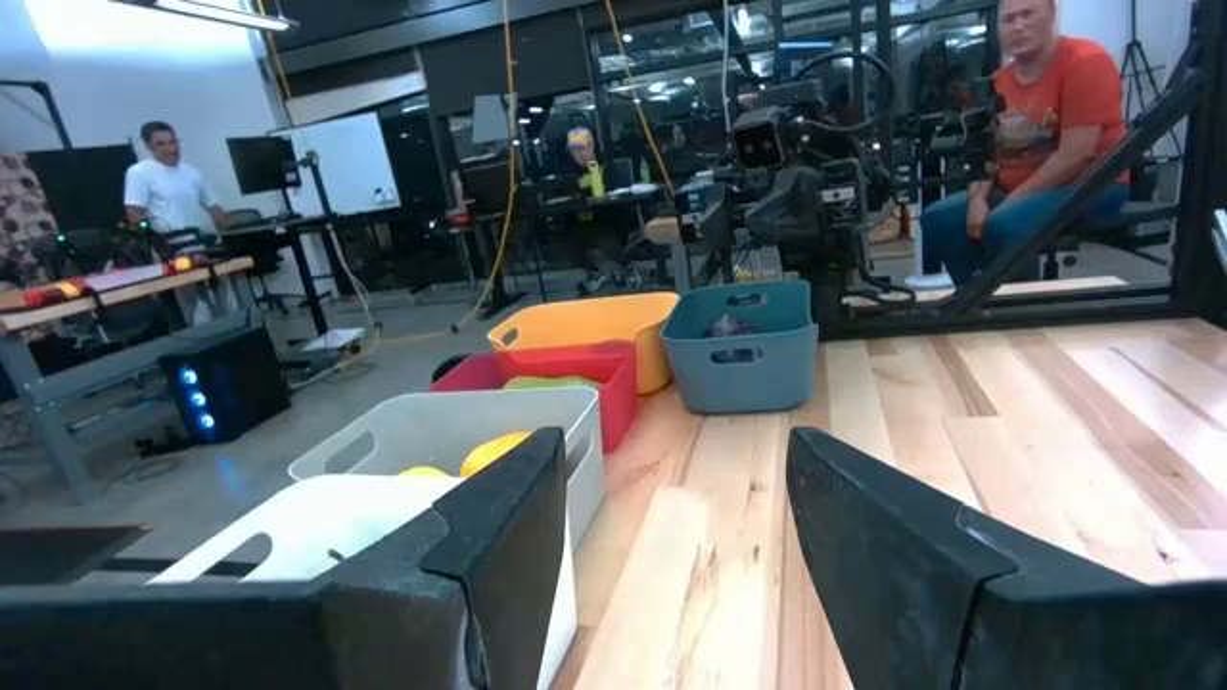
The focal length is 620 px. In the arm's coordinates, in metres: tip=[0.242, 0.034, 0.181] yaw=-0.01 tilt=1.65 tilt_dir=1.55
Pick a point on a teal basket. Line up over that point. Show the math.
Teal basket: at (744, 345)
Going straight down, the gripper lands: below the picture
Offset right in the picture ≈ 0.085 m
Offset up in the picture ≈ 0.426 m
Picture right, in the arm's axes = (cos(yaw), sin(yaw)) = (cos(-0.01), sin(-0.01)) = (1.000, -0.010)
Picture up, in the arm's axes = (-sin(yaw), cos(yaw)) = (0.010, 1.000)
Move = offset right × picture right + offset up × picture up = 0.085 × (1.000, -0.010) + 0.426 × (0.010, 1.000) = (0.089, 0.425) m
Goal = tip + move = (0.242, 0.034) + (0.089, 0.425) = (0.331, 0.459) m
Length of the move = √(0.089² + 0.425²) = 0.434 m
Lined up before moving (within 0.02 m)? 0.434 ≥ 0.02, so no
